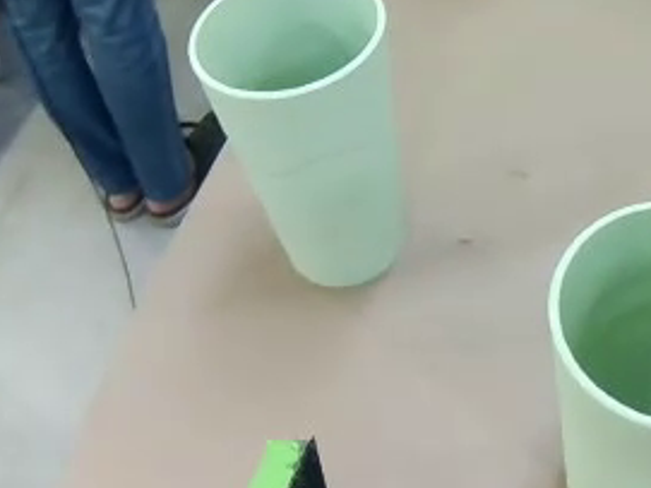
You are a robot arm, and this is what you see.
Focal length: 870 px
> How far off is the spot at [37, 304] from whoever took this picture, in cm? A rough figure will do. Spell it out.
one hundred seventy-two centimetres
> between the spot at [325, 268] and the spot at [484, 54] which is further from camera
the spot at [484, 54]
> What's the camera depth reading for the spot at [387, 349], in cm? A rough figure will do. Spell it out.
forty-six centimetres
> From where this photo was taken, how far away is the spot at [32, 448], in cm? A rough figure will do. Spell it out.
one hundred fifty-three centimetres
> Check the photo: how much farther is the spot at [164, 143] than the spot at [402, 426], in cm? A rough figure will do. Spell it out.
one hundred sixteen centimetres
